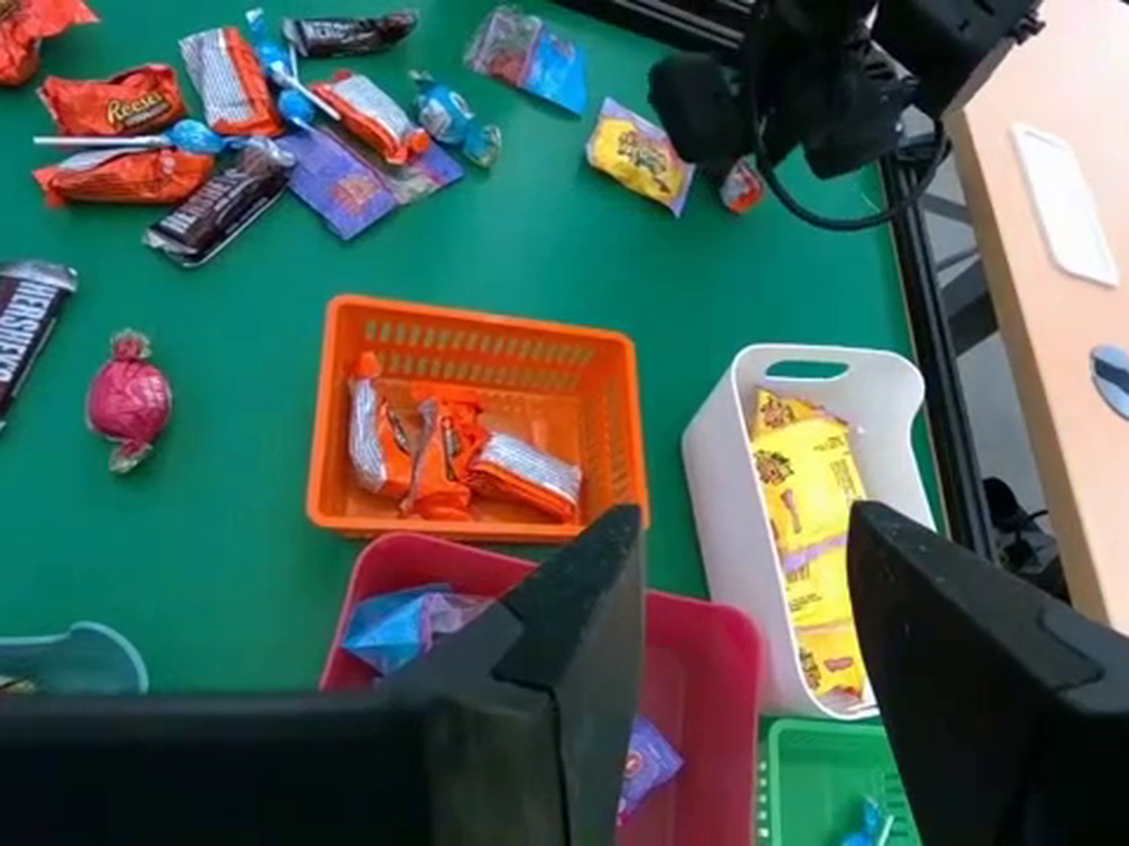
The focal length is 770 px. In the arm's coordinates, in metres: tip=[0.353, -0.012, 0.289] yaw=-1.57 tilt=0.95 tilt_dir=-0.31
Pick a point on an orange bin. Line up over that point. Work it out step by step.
Orange bin: pixel (549, 372)
Spot straight below the gripper: (443, 759)
Offset right in the picture: about 0.024 m
Offset up in the picture: about 0.195 m
Picture right, in the arm's axes = (cos(yaw), sin(yaw)) = (cos(-1.57), sin(-1.57)) = (0.001, -1.000)
Picture up, in the arm's axes = (-sin(yaw), cos(yaw)) = (1.000, 0.001)
Move = offset right * picture right + offset up * picture up = 0.024 * (0.001, -1.000) + 0.195 * (1.000, 0.001) = (0.195, -0.024) m
Target = tip + move = (0.353, -0.012) + (0.195, -0.024) = (0.548, -0.036) m
Length of the move = sqrt(0.195^2 + (-0.024)^2) = 0.196 m
Lined up already (within 0.02 m)? 0.196 >= 0.02, so no
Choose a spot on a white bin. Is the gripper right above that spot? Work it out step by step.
White bin: pixel (873, 395)
Spot straight below the gripper: (443, 759)
Offset right in the picture: about 0.219 m
Offset up in the picture: about 0.210 m
Picture right, in the arm's axes = (cos(yaw), sin(yaw)) = (cos(-1.57), sin(-1.57)) = (0.001, -1.000)
Picture up, in the arm's axes = (-sin(yaw), cos(yaw)) = (1.000, 0.001)
Move = offset right * picture right + offset up * picture up = 0.219 * (0.001, -1.000) + 0.210 * (1.000, 0.001) = (0.210, -0.219) m
Target = tip + move = (0.353, -0.012) + (0.210, -0.219) = (0.563, -0.231) m
Length of the move = sqrt(0.210^2 + (-0.219)^2) = 0.303 m
Lined up (within 0.02 m)? 0.303 >= 0.02, so no
